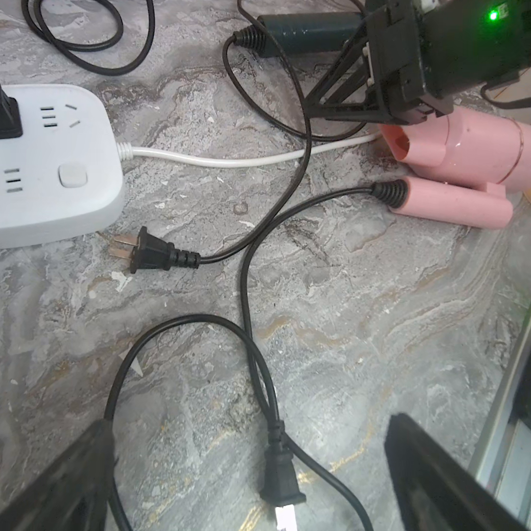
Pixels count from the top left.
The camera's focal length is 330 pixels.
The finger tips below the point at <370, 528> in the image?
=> no
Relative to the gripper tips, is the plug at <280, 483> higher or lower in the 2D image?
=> lower
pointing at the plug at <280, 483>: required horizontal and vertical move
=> right by 0.016 meters, down by 0.100 meters
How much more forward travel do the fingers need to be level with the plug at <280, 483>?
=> about 0.042 meters
